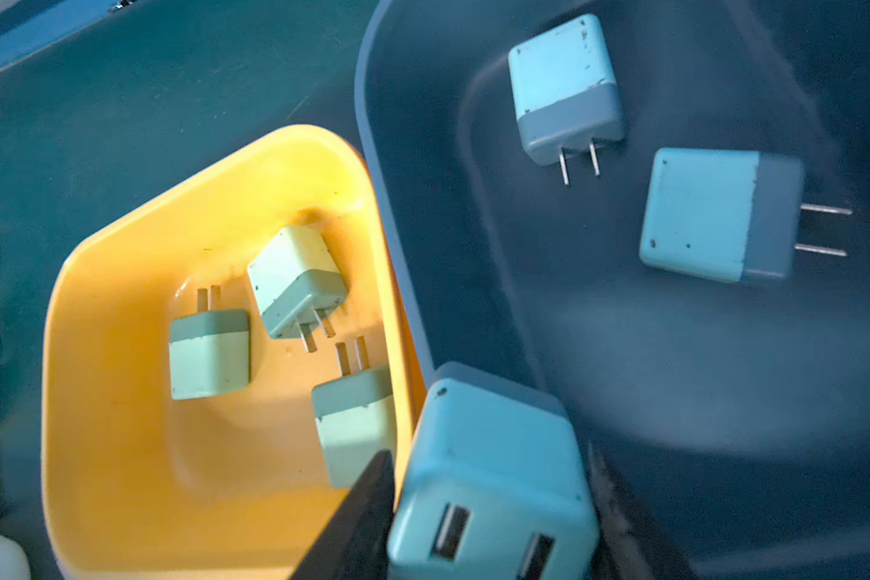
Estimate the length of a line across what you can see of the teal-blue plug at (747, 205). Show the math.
Physical size ≈ 4.0 cm
Opposite edges: (738, 281), (755, 152)
Size in the image = sqrt((755 - 738)^2 + (281 - 152)^2) = 130 px
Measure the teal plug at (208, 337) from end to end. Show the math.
Physical size ≈ 6.4 cm
Opposite edges: (208, 290), (210, 396)
Size in the image = sqrt((210 - 208)^2 + (396 - 290)^2) = 106 px
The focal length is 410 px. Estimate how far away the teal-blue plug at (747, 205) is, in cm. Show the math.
Depth = focal length * physical size / size in the image = 410 * 4.0 / 130 = 12.6 cm
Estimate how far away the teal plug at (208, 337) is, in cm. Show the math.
Depth = focal length * physical size / size in the image = 410 * 6.4 / 106 = 24.8 cm
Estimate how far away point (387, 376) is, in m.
0.193
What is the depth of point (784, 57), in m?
0.152
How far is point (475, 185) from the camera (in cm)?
20.0
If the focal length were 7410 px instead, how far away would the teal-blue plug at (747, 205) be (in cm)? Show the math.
Depth = focal length * physical size / size in the image = 7410 * 4.0 / 130 = 228.0 cm
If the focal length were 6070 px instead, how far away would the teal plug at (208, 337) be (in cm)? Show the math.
Depth = focal length * physical size / size in the image = 6070 * 6.4 / 106 = 366.5 cm
